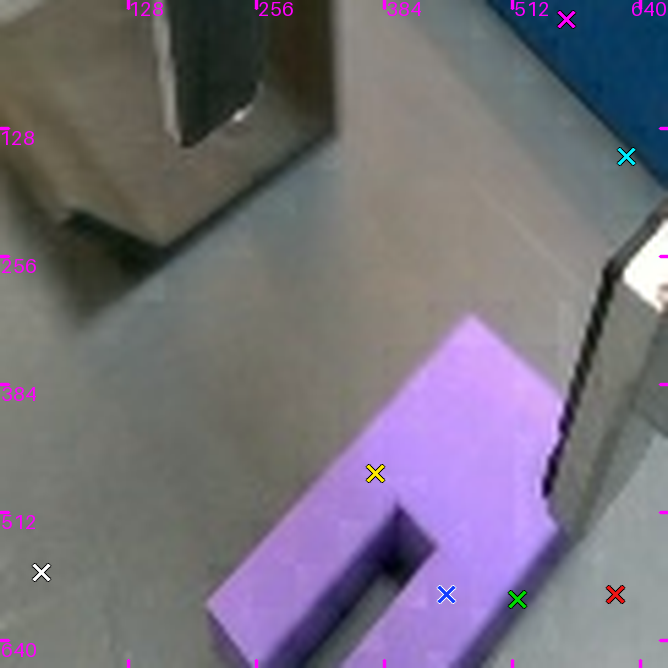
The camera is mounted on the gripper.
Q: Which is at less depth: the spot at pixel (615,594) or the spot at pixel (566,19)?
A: spot at pixel (615,594)
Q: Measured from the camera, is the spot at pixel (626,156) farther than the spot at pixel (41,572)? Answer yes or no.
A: Yes
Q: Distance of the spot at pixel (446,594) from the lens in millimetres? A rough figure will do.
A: 209
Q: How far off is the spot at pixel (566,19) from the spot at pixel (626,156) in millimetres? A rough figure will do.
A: 44
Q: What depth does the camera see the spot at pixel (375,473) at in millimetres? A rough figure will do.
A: 226
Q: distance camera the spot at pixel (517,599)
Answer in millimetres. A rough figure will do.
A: 217
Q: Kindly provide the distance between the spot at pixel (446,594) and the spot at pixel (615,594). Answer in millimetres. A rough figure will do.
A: 54
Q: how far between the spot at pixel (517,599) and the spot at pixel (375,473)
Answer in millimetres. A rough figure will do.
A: 44
